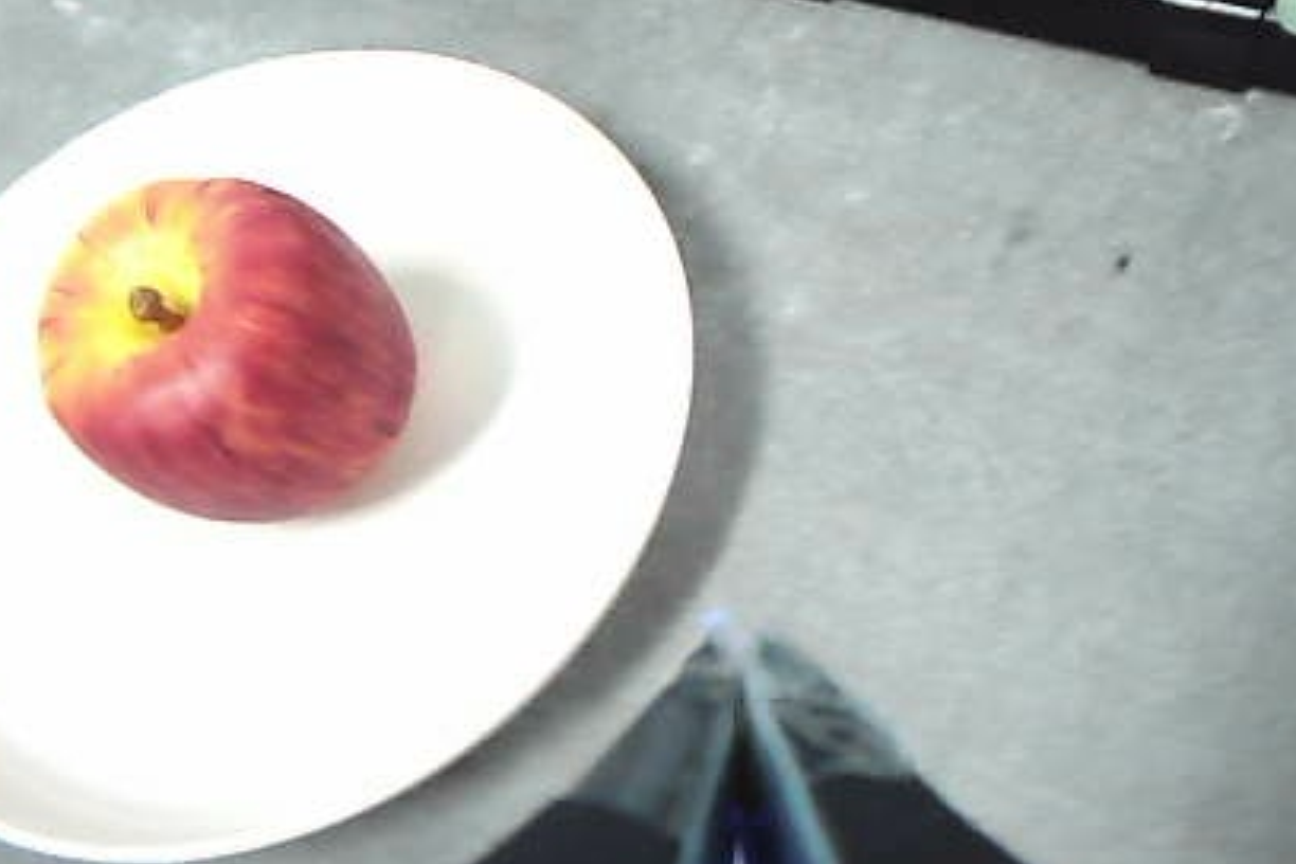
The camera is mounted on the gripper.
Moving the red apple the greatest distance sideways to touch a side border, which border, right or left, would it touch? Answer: Right.
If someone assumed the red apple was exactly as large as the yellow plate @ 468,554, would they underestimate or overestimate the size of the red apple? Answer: Overestimate.
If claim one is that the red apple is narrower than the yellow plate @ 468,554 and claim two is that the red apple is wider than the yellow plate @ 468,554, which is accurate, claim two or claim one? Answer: Claim one.
